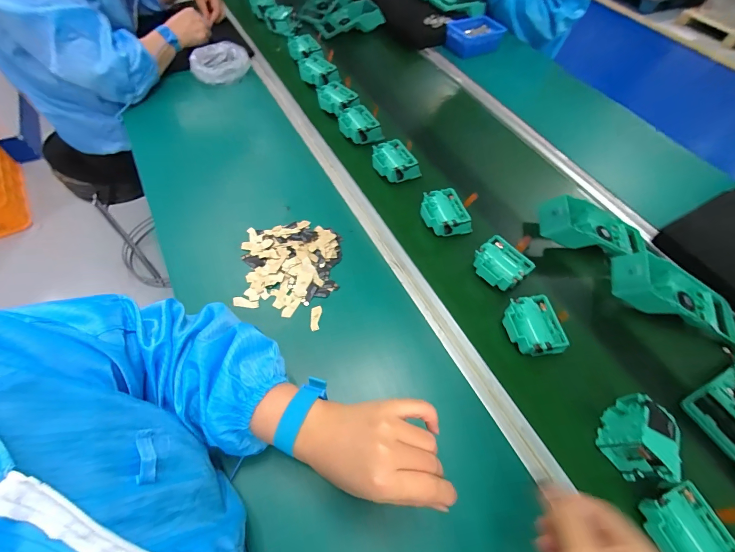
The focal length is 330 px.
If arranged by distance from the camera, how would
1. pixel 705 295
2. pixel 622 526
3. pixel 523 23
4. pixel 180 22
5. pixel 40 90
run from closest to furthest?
pixel 622 526, pixel 705 295, pixel 40 90, pixel 180 22, pixel 523 23

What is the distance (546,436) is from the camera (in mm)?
435

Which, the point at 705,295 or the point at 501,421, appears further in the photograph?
the point at 705,295

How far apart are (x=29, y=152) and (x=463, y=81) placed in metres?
1.966

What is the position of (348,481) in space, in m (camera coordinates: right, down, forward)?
(-0.016, 0.170, 0.272)

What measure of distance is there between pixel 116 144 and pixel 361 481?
91.5 centimetres

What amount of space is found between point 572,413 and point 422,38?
39.02 inches

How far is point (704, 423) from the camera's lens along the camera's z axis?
415mm

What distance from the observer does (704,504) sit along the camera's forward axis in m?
0.344

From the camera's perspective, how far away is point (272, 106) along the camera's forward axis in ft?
2.429

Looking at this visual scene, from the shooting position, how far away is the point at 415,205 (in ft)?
1.921

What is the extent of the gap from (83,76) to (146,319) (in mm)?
562

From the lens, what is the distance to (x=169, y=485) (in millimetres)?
261

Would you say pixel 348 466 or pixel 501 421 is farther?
pixel 501 421

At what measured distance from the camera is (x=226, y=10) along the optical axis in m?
0.894

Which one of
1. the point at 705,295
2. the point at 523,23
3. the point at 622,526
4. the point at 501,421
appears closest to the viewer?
the point at 622,526

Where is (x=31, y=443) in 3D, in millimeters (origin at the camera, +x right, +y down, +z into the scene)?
(-208, 103, 203)

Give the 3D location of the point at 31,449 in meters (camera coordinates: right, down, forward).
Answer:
(-0.206, 0.107, 0.202)

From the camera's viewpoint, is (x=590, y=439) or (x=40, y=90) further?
(x=40, y=90)

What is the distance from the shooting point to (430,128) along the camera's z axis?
822mm

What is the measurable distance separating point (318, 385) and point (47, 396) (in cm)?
20.4

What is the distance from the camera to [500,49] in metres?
1.034

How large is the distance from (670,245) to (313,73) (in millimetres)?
775
